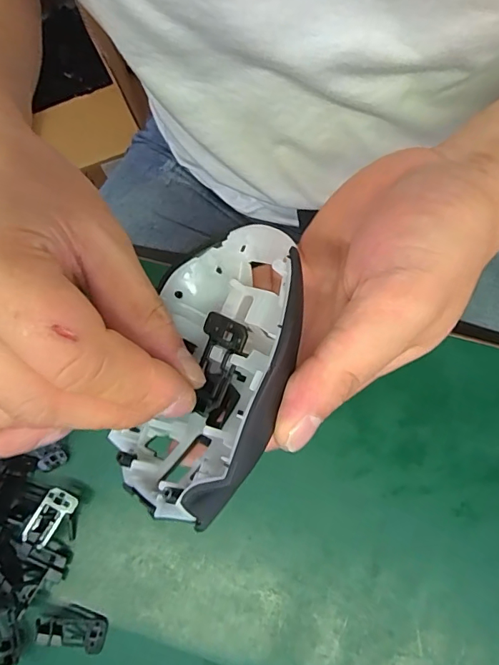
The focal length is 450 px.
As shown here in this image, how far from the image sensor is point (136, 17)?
23.9cm

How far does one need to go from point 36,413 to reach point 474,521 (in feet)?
0.93

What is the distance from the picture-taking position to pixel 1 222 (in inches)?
5.43

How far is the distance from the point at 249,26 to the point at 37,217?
6.20 inches

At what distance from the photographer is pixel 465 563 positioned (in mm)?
295

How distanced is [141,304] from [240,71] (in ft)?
0.60

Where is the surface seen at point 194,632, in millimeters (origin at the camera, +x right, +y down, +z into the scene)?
(-35, 194, 294)

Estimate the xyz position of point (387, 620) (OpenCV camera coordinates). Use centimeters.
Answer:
(8.8, 18.3, 28.8)

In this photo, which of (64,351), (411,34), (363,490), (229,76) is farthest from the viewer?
(363,490)

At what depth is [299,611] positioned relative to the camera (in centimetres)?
29.3

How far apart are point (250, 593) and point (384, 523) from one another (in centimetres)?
9.9

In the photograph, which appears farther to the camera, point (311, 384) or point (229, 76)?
point (229, 76)

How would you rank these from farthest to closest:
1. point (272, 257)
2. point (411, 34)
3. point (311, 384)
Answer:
point (411, 34)
point (272, 257)
point (311, 384)

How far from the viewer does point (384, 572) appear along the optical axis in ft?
0.96

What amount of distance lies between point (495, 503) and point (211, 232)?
0.34m

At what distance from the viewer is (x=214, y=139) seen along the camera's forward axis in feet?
1.07

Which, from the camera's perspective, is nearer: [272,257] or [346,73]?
[272,257]

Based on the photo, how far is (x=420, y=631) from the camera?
0.29m

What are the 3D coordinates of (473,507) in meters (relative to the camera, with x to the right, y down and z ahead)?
(0.148, 0.116, 0.301)

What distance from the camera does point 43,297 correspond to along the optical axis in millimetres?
132

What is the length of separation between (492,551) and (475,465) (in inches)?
2.13

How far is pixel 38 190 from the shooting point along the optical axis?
15.7 cm
